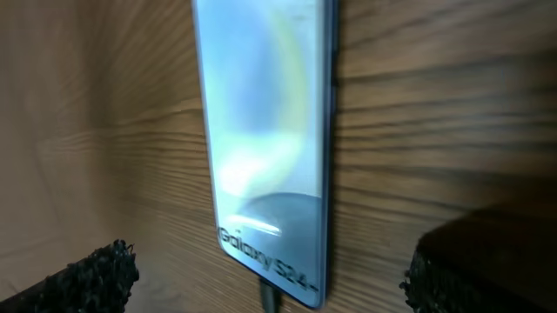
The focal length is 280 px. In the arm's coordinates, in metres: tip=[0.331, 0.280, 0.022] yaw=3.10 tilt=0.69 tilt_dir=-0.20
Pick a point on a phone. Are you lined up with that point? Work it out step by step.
Phone: at (267, 39)
Where the gripper would land, going straight down: (316, 226)
Error right in the image ≈ -0.027 m
Error up in the image ≈ 0.071 m
Image right, in the arm's axes = (cos(yaw), sin(yaw)) = (cos(3.10), sin(3.10)) = (-0.999, 0.042)
Image up, in the arm's axes = (-sin(yaw), cos(yaw)) = (-0.042, -0.999)
Move = error right × image right + error up × image up = -0.027 × (-0.999, 0.042) + 0.071 × (-0.042, -0.999) = (0.024, -0.072) m
Target = tip + move = (0.331, 0.280) + (0.024, -0.072) = (0.355, 0.208) m
Length of the move = √(0.024² + (-0.072)²) = 0.076 m
Lined up (within 0.02 m)? 0.076 ≥ 0.02, so no
